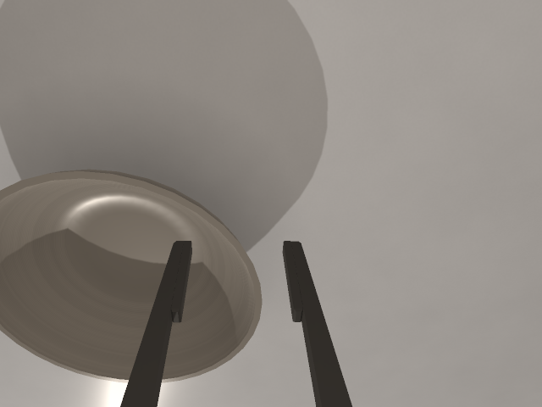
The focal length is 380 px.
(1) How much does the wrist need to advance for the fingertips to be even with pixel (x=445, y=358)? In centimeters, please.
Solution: 6.5 cm
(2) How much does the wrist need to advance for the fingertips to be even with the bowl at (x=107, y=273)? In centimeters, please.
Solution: 7.0 cm
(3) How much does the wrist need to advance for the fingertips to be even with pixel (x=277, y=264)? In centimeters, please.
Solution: 6.9 cm
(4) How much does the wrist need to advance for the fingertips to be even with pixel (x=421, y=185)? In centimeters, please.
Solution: 6.6 cm
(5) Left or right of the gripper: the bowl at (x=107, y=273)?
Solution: Left
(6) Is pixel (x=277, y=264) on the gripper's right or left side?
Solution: Right
